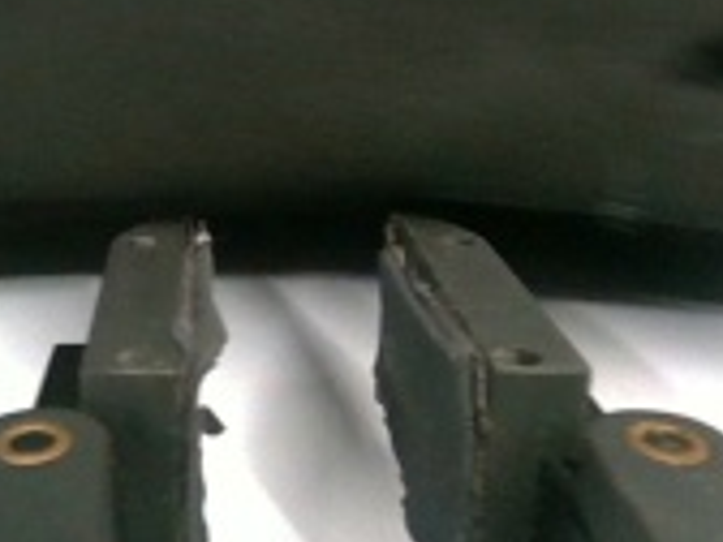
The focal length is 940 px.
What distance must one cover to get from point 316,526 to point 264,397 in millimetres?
18

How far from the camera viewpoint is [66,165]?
95mm

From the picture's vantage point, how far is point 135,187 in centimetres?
9.6

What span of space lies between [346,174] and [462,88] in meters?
0.015

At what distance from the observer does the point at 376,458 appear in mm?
115

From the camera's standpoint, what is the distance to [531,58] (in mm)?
99

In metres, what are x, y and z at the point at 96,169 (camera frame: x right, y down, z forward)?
(-0.028, -0.011, 0.095)

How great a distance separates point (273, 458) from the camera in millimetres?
113

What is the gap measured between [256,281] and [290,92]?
0.127ft

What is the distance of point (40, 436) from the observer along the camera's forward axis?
0.068 meters

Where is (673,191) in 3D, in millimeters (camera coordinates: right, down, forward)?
(30, -8, 98)

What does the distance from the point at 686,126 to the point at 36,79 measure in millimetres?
66

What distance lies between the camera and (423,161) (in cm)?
9.8

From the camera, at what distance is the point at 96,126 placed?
0.312 feet

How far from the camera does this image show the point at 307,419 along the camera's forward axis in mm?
117

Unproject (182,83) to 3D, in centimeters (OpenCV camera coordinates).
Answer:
(-1.9, -2.0, 9.6)
